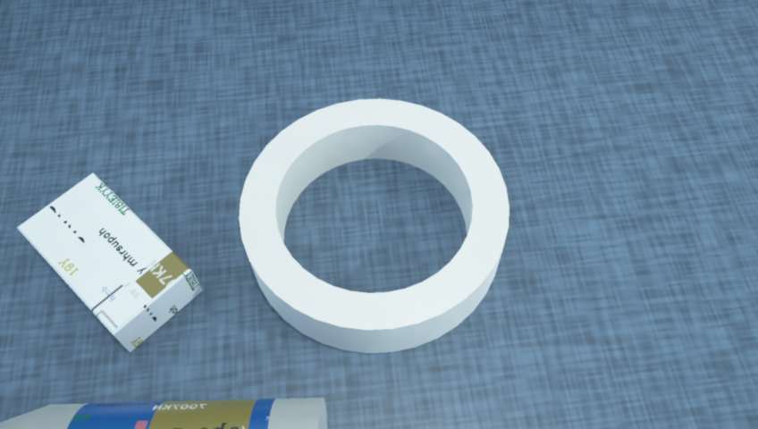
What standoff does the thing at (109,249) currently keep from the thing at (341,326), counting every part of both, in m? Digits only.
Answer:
0.02
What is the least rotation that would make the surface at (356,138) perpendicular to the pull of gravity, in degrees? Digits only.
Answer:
90
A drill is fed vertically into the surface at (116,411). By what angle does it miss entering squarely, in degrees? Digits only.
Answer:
46
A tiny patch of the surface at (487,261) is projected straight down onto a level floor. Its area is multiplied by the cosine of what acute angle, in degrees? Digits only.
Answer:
0
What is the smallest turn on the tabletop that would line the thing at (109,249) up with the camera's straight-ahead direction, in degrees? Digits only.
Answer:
45
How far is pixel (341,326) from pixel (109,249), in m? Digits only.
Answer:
0.10
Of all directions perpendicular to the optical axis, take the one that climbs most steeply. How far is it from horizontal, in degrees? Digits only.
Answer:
31
